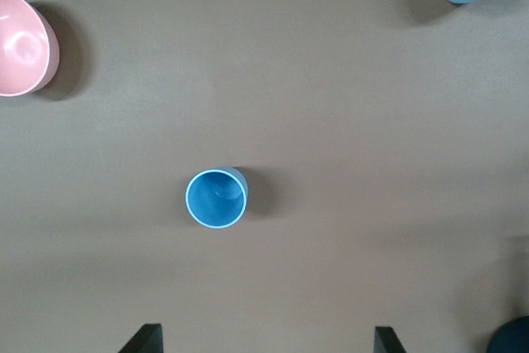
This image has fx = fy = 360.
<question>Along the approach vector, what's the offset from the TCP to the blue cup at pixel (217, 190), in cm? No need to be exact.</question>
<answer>~41 cm</answer>
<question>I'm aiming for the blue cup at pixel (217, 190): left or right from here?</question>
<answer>left</answer>
